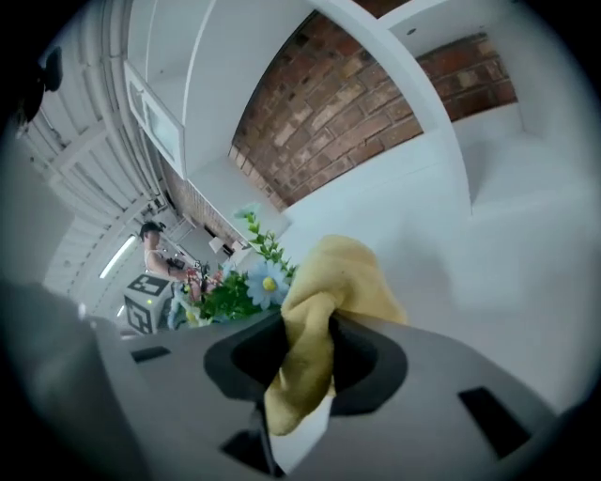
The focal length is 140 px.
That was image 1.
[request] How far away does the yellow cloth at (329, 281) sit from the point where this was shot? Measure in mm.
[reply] ~99 mm
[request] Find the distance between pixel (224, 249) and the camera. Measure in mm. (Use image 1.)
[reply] ~2416 mm
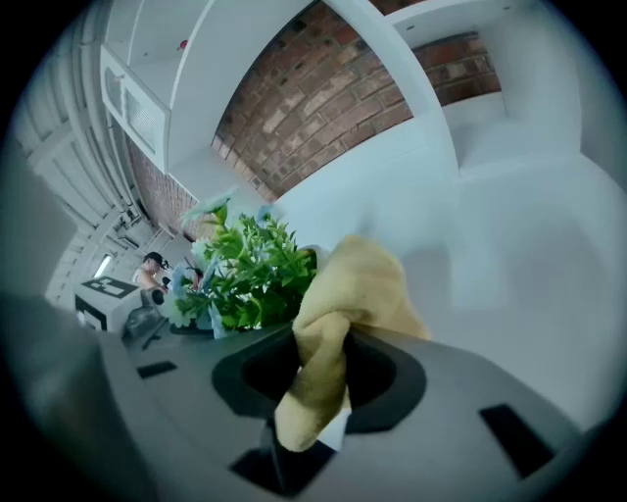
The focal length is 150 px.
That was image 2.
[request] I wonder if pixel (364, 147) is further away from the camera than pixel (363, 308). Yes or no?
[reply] Yes
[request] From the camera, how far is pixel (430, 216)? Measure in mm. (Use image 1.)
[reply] ~188 mm
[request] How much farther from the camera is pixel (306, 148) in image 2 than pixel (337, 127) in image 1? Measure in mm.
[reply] 129 mm
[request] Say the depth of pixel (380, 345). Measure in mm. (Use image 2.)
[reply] ~64 mm
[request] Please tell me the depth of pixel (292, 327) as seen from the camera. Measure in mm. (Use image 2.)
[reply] ~97 mm
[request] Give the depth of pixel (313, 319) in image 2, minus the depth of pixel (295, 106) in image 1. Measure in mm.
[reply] -299 mm
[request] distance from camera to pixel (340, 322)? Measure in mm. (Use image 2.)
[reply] ~90 mm
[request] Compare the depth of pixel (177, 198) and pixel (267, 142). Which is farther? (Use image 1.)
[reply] Pixel (177, 198)
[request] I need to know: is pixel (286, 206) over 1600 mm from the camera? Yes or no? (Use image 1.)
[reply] No
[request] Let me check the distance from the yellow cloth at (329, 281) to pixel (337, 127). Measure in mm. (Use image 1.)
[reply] ~505 mm
